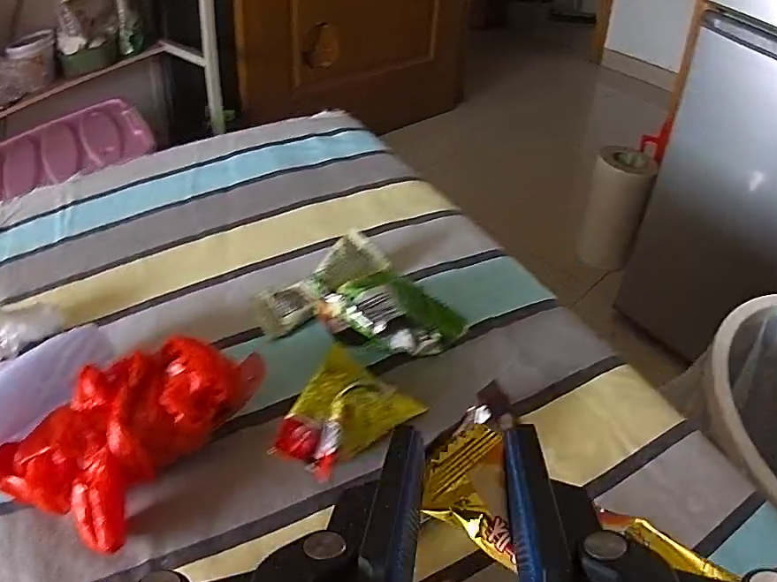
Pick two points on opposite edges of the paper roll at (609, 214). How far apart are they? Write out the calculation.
Actual size ≈ 28.5 cm
Edges: (592, 268), (632, 146)
Apparent size = √((632 - 592)² + (268 - 146)²) = 128 px
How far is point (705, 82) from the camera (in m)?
0.71
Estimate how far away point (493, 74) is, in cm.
217.0
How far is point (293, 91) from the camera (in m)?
1.26
